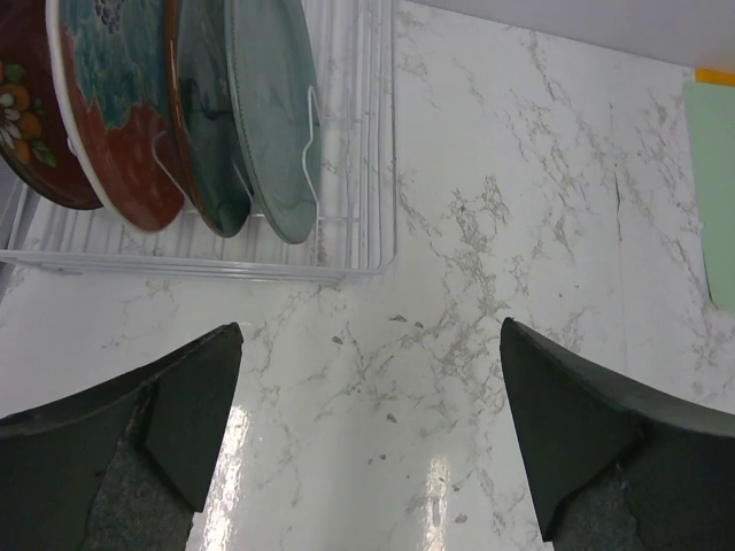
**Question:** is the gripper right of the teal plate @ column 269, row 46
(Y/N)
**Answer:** Y

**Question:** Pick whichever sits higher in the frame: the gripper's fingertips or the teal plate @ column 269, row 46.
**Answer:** The teal plate @ column 269, row 46.

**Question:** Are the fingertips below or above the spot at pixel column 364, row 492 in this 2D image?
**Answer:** Above.

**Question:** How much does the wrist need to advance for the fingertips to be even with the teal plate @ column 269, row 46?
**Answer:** Roughly 10.3 in.

